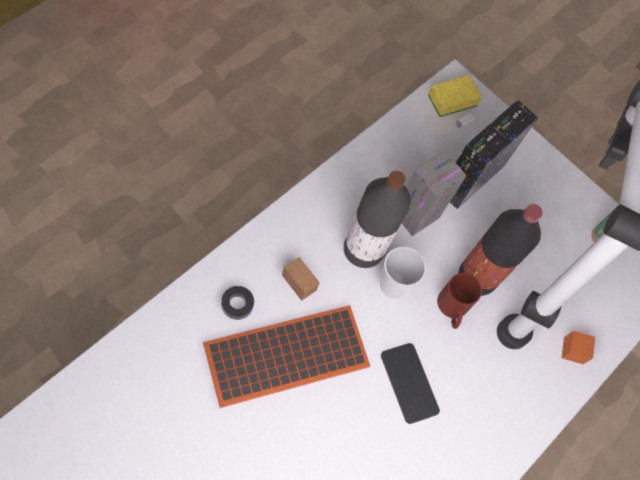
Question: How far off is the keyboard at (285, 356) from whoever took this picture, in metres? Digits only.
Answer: 1.52

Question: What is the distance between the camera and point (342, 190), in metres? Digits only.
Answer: 1.70

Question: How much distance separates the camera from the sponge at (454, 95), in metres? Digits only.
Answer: 1.80

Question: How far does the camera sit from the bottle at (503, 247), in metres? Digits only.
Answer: 1.44

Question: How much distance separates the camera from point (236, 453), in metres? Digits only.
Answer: 1.45

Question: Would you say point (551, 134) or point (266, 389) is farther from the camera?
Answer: point (551, 134)

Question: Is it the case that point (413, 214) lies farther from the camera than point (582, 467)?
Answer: no

